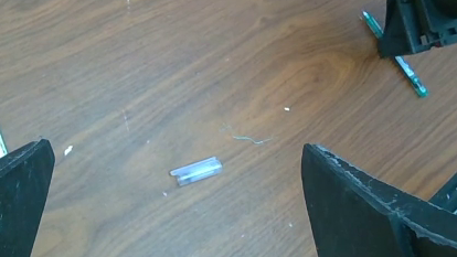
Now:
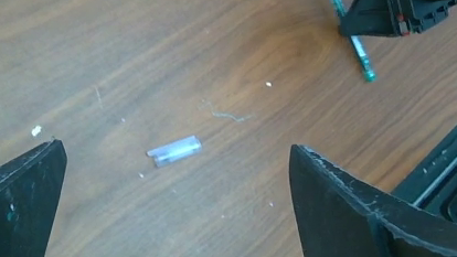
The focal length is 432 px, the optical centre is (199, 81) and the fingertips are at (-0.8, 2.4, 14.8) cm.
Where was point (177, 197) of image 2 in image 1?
[198, 216]
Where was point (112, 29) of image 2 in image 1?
[138, 57]
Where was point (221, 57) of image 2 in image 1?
[241, 83]
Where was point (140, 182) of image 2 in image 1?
[164, 200]
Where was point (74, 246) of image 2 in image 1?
out of view
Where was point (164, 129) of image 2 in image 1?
[186, 150]
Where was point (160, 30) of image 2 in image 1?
[183, 58]
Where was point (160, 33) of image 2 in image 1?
[183, 61]
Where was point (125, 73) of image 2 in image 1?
[150, 97]
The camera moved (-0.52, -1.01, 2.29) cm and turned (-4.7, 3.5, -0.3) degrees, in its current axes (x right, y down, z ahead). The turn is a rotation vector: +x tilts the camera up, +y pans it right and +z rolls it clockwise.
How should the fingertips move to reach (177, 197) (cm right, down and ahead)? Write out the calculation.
In image 1: (198, 216)
Lens distortion: small
Corrected for the turn = (198, 216) rotated by (4.7, -3.5, 0.3) degrees = (171, 178)
Disparity in y = 178 - 197 = -19 px
Pixels from centre = 178 - 81 = 97 px
Depth = (focal length · move down - pixels from centre · move ahead) / disparity = (432 · (-1.01) - 97 · 2.29) / (-19) = (-436.32 - 222.13) / (-19) = -658.45 / (-19) = 34.7 cm
Right of the camera = (x - centre x) · depth / focal length = (177 - 199) · 34.7 / 432 = -1.8 cm
Down from the camera = (y - centre y) · depth / focal length = (197 - 81) · 34.7 / 432 = 9.3 cm
From the fingertips = (right, down, depth) - fingertips = (-1.8, 9.3, 34.7) - (-0.8, 2.4, 14.8) = (-1.0, 6.9, 19.9) cm
Between the fingers? no
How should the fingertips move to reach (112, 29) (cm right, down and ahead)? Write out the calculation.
In image 1: (138, 57)
Lens distortion: small
Corrected for the turn = (138, 57) rotated by (4.7, -3.5, 0.3) degrees = (110, 20)
Disparity in y = 20 - 29 = -9 px, too small to triangulate
Estimated depth ≈ 36.8 cm
Right of the camera = (x - centre x) · depth / focal length = (112 - 199) · 36.8 / 432 = -7.4 cm
Down from the camera = (y - centre y) · depth / focal length = (29 - 81) · 36.8 / 432 = -4.4 cm
From the fingertips = (right, down, depth) - fingertips = (-7.4, -4.4, 36.8) - (-0.8, 2.4, 14.8) = (-6.6, -6.8, 22.0) cm
Between the fingers? no
